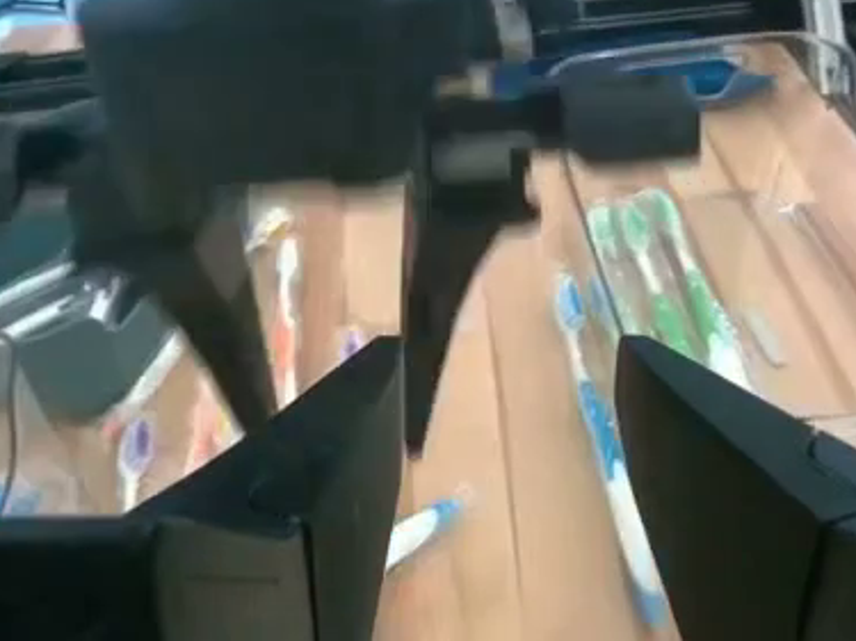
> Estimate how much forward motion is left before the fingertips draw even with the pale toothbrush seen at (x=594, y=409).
21.9 cm more.
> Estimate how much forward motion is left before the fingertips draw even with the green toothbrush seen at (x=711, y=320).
26.2 cm more.
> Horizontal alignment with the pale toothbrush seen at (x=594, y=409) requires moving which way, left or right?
My answer: right.
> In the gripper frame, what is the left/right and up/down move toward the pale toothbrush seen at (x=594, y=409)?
The sideways and vertical offset from the gripper's axis to the pale toothbrush seen at (x=594, y=409) is 5.9 cm to the right and 15.0 cm down.
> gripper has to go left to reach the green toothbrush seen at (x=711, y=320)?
nope
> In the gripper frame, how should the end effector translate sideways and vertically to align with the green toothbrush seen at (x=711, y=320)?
The gripper should go 12.7 cm to the right and 12.2 cm down.
